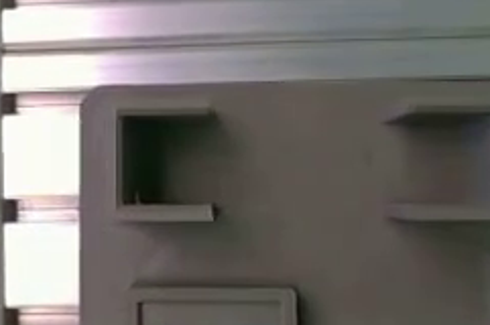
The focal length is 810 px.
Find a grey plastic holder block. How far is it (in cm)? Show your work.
Pixel: (181, 307)
Edges: (132, 310), (295, 313)
Size in pixels = sqrt((295 - 132)**2 + (313 - 310)**2) = 163 px
True size ~ 5.5 cm
Distance from the camera = focal length * true size / size in pixels = 810 * 5.5 / 163 = 27.3 cm
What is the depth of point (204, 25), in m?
0.299
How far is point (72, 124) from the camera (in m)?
0.300
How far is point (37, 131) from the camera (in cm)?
30.1
